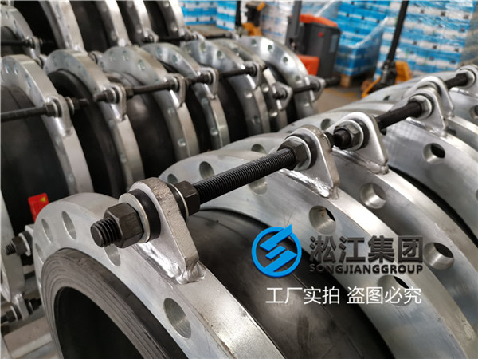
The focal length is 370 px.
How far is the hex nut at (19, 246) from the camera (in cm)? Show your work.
Endpoints: (16, 235), (23, 255)
Real size ≈ 3.5 cm
Size in pixels = √((23 - 16)² + (255 - 235)²) = 21 px
Depth = focal length × real size / size in pixels = 370 × 3.5 / 21 = 61.7 cm
